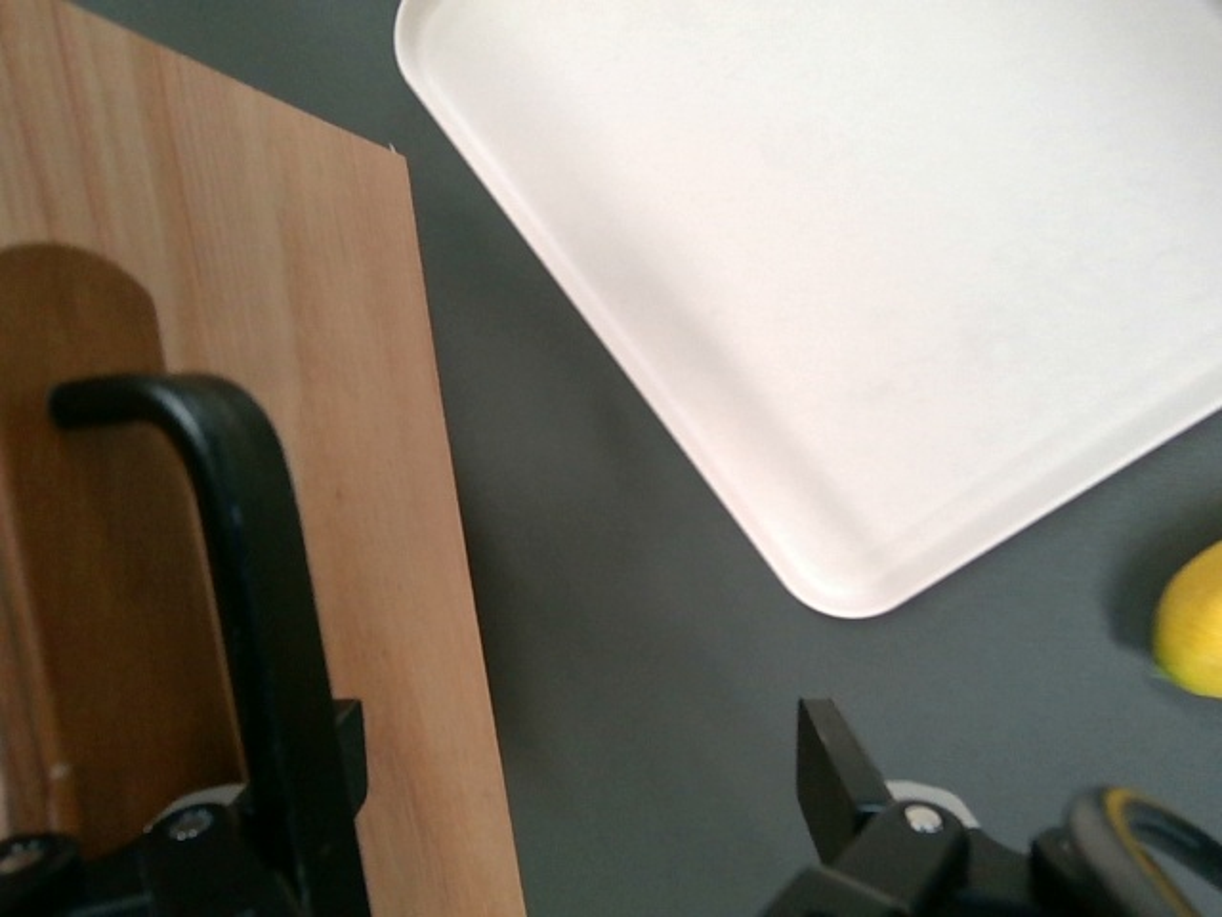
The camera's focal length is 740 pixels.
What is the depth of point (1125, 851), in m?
0.086
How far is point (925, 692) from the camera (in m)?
0.338
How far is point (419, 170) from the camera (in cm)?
39.2
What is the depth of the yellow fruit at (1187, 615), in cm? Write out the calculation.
Physical size ≈ 4.8 cm
Opposite edges: (1187, 562), (1187, 690)
Size in the image = 690 - 562 = 128 px
Depth = focal length * physical size / size in the image = 740 * 4.8 / 128 = 27.8 cm
